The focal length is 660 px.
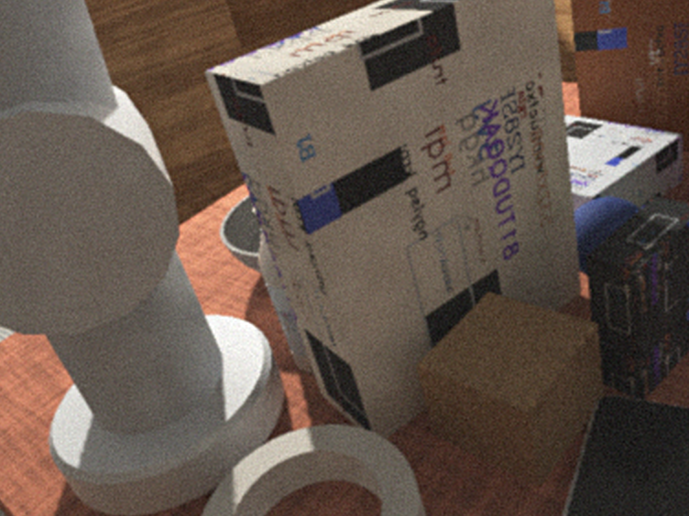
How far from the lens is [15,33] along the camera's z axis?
0.910ft

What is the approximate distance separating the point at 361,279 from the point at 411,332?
0.052 meters

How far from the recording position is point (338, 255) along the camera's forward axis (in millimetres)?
319

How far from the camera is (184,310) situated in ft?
1.241

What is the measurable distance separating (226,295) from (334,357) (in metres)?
0.216

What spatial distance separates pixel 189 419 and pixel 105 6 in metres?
1.013

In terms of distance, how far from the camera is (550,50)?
1.162 feet

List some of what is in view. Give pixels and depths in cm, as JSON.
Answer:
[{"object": "box", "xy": [649, 293], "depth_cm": 32.6}]

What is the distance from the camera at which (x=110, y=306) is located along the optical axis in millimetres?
324

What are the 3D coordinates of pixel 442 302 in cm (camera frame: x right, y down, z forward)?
(5.5, 2.5, 37.1)

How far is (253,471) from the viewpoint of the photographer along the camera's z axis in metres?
0.355

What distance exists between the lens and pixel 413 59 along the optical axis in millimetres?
306

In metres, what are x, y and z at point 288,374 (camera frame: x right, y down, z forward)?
(-0.038, 0.079, 0.452)

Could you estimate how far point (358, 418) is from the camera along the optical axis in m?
0.383
